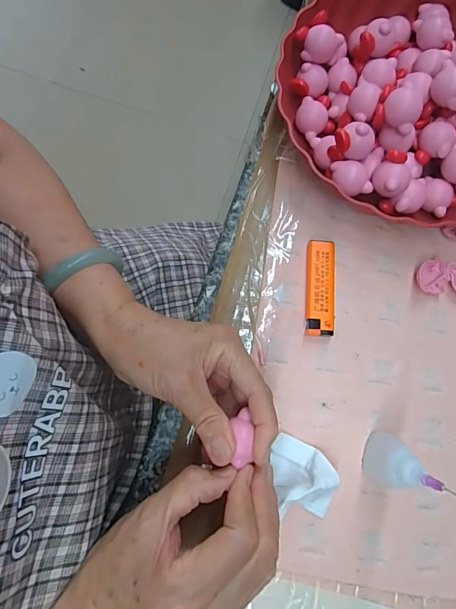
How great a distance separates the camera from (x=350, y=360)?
1.053 ft

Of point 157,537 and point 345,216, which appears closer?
point 157,537

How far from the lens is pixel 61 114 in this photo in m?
1.314

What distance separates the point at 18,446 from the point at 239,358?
0.425 ft

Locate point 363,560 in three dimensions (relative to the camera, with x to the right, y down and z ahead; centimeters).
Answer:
(10.2, 18.9, 29.6)

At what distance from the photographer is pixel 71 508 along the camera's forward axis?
0.245m

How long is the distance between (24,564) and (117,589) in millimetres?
52

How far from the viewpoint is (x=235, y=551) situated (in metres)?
0.208

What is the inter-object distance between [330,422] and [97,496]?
6.88 inches

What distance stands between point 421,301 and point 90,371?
0.274 metres

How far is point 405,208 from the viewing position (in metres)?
0.311

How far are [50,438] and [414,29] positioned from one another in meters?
0.451

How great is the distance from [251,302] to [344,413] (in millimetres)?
117

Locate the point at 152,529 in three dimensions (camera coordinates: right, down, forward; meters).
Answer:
(-0.041, 0.125, 0.231)

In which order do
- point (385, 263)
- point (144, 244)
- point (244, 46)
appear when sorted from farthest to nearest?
point (244, 46) > point (144, 244) > point (385, 263)

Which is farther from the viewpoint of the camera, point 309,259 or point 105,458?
point 309,259

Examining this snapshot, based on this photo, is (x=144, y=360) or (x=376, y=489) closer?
(x=144, y=360)

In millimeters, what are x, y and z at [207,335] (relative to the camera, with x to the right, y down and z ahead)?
(-13, 20, 261)

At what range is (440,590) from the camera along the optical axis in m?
0.293

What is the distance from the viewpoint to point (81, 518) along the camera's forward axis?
0.251 m

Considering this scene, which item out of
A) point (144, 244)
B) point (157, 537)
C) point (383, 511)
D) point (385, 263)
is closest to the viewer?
point (157, 537)

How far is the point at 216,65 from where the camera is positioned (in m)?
1.834

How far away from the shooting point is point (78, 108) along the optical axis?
4.256 ft
